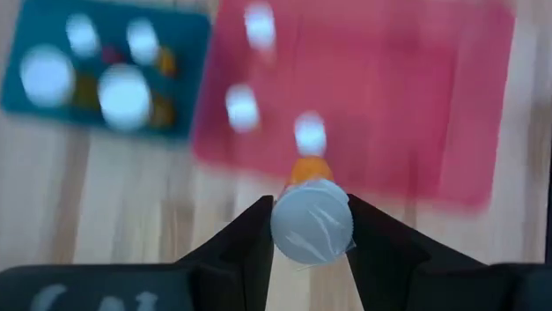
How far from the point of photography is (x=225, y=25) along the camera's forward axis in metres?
0.317

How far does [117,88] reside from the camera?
0.811 feet

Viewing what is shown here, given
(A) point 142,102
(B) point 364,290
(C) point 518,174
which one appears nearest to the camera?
(B) point 364,290

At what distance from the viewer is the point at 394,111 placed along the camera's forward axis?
297 mm

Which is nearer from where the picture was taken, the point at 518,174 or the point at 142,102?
the point at 142,102

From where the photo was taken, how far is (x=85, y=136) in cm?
32.5

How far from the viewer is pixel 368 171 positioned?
29.6 cm

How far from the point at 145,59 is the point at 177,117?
6.9 centimetres

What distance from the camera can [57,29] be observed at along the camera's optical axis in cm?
29.7

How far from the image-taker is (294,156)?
0.301 metres

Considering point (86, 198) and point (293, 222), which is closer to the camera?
point (293, 222)

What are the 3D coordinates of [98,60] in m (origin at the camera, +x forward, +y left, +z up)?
(0.294, 0.183, 0.098)

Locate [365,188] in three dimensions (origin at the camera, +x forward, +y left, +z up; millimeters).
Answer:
(295, -94, -34)

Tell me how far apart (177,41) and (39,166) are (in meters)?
0.214

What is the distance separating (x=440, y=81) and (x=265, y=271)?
298 mm

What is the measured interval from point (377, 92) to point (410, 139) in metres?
0.061

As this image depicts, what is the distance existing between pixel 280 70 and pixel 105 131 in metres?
0.207

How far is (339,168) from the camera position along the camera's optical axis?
0.974ft

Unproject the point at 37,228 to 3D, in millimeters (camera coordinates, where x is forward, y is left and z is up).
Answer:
(324, 272, -83)

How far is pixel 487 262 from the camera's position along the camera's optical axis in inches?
11.12

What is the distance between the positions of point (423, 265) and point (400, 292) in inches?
0.41

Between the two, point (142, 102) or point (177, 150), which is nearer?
point (142, 102)

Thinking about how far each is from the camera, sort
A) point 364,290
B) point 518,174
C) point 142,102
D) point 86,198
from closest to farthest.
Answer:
point 364,290 → point 142,102 → point 518,174 → point 86,198
